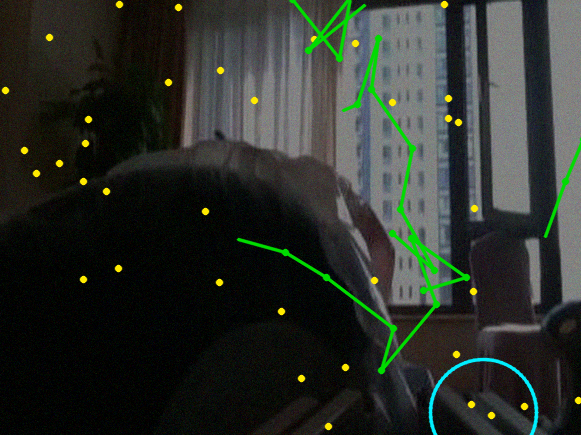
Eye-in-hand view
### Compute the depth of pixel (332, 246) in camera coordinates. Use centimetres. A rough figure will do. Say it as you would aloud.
twenty-one centimetres

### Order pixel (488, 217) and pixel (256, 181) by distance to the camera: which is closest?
pixel (256, 181)

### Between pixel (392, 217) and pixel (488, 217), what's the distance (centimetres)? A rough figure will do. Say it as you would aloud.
sixty-five centimetres

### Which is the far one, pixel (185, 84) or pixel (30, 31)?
pixel (185, 84)

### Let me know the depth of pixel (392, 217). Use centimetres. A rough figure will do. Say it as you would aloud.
three hundred forty-four centimetres

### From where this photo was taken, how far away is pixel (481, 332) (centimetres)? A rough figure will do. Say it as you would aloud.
two hundred ninety-three centimetres

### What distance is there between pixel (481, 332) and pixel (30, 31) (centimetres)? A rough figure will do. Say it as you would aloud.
two hundred ninety-five centimetres

